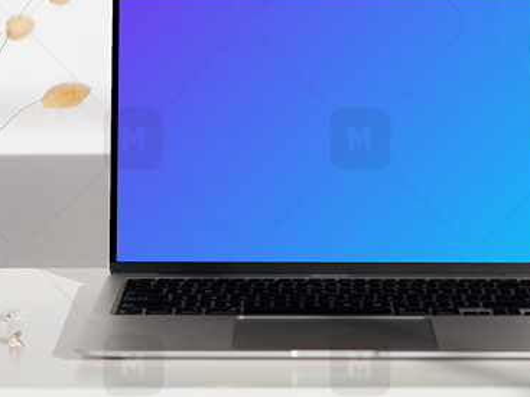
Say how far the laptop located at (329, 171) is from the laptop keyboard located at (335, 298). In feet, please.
0.3 feet
